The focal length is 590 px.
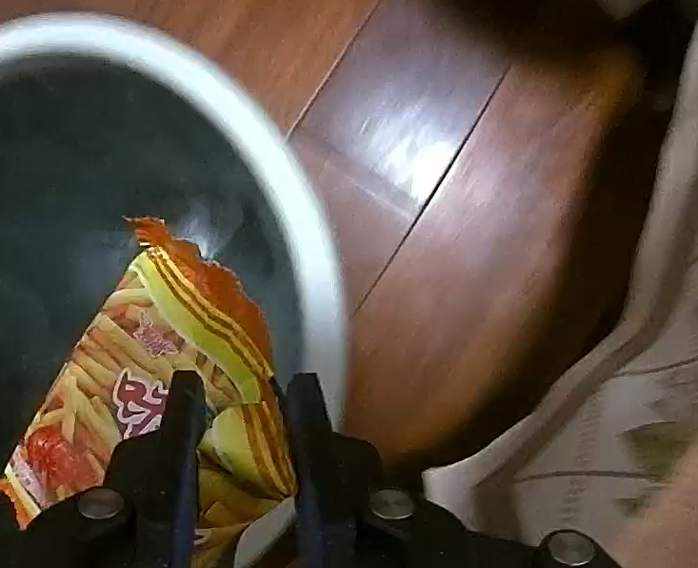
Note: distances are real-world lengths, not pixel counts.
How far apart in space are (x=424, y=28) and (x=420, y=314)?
0.232 meters

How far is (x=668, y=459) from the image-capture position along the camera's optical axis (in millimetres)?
169

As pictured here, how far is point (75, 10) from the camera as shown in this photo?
0.457m

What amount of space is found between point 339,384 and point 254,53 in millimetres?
355

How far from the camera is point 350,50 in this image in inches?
17.89

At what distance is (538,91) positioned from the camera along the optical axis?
1.483 ft

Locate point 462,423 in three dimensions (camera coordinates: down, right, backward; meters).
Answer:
(0.112, 0.094, -0.463)

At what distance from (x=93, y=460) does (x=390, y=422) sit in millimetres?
348

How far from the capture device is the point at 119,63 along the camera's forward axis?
193 mm

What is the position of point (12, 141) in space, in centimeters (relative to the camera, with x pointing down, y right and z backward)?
(-6.8, -16.1, -24.6)

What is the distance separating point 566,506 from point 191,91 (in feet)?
0.666

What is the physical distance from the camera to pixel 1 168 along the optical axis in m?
0.254

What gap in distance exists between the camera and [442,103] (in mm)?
454

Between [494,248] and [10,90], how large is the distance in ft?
1.184

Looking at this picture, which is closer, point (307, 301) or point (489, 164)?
point (307, 301)

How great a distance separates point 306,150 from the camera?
1.502 feet

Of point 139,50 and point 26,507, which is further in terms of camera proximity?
point 139,50

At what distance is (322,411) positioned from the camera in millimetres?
110

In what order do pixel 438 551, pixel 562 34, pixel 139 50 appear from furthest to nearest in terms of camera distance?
pixel 562 34 → pixel 139 50 → pixel 438 551

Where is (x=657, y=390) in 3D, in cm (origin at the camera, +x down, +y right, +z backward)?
(4.4, 12.8, -21.5)

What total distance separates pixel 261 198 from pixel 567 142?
0.346m

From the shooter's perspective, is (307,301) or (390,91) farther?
(390,91)

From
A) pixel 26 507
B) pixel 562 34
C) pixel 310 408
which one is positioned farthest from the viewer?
pixel 562 34
